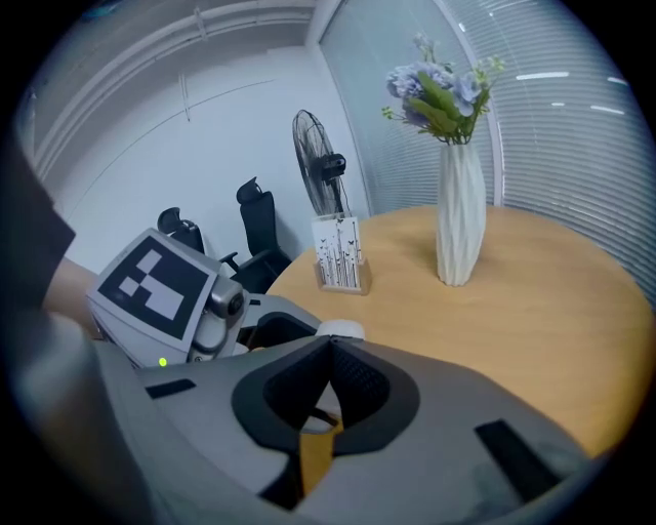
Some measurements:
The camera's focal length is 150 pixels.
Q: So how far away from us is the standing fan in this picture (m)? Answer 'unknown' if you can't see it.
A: About 0.879 meters
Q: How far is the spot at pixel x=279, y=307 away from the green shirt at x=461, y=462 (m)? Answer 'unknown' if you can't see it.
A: unknown
